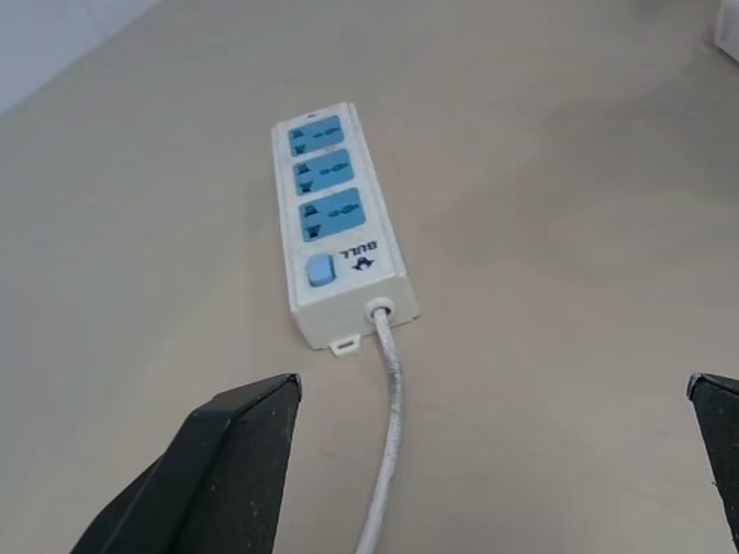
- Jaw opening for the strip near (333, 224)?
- 0.053m
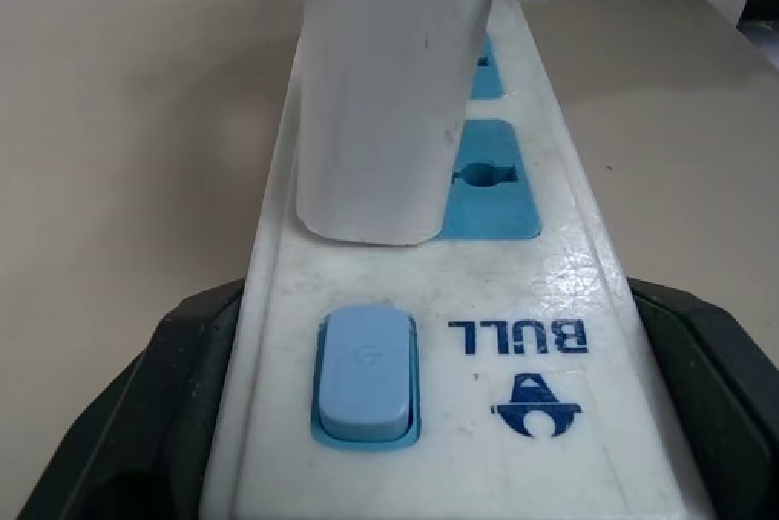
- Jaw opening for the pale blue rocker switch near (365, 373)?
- 0.012m
